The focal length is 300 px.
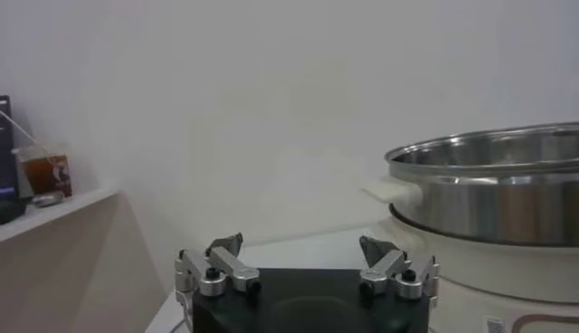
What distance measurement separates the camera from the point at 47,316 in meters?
0.798

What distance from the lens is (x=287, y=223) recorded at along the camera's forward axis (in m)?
0.768

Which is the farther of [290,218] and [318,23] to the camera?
[290,218]

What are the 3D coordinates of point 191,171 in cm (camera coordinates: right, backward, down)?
(-24.8, -73.8, 0.9)

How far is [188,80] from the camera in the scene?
0.703m

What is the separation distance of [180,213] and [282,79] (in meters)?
0.421

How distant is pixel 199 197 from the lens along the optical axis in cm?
75.0

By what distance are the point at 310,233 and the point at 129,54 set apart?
0.614m

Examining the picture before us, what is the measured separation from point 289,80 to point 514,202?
0.545 metres

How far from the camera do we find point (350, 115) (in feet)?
2.380

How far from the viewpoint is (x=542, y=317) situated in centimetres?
27.1

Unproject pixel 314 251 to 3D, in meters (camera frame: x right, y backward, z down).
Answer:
(0.054, -0.685, 0.191)

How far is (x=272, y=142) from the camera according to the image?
731 mm

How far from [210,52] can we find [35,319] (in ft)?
2.809

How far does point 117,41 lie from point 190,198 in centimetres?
40.6

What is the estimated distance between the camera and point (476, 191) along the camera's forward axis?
0.280 m

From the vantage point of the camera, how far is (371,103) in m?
0.722

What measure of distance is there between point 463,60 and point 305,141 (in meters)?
0.426

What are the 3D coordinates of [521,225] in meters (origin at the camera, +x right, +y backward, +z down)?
(0.205, -0.262, 0.052)

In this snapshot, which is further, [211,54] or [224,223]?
[224,223]

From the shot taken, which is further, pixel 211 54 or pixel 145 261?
pixel 145 261
